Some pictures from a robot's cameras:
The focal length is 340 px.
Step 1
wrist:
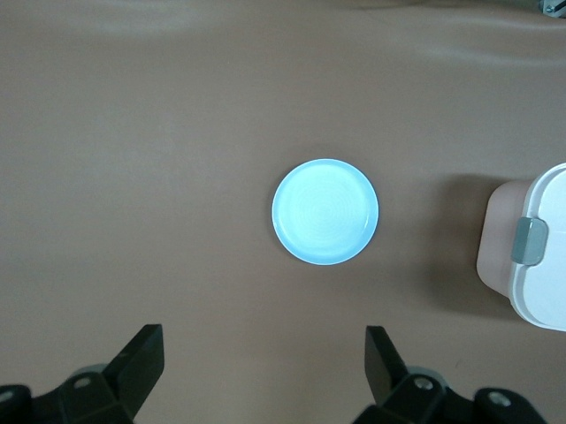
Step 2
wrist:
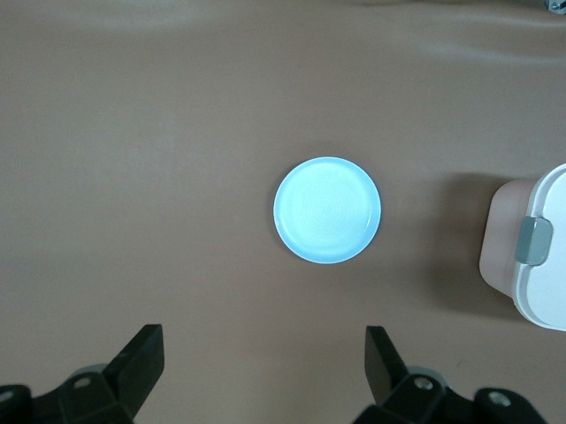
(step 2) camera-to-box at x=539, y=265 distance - 46.9 centimetres
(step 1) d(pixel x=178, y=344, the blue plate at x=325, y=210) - 36.7 centimetres
